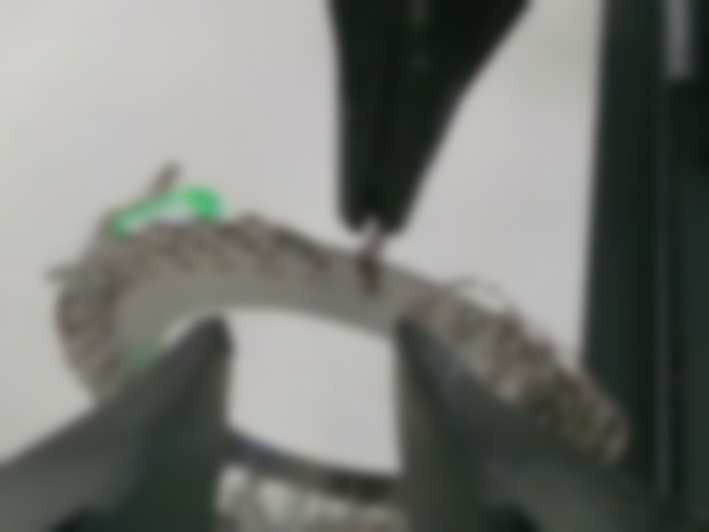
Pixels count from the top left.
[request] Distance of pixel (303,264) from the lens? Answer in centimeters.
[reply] 16.5
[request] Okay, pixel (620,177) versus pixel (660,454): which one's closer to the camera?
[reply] pixel (660,454)
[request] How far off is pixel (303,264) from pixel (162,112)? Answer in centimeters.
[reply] 27.0
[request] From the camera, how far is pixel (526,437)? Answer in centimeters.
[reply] 9.6
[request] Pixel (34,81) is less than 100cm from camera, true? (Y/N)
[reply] Y
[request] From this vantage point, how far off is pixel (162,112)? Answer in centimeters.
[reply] 41.2
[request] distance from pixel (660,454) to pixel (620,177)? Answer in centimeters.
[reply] 14.3
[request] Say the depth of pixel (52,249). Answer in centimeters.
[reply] 36.0
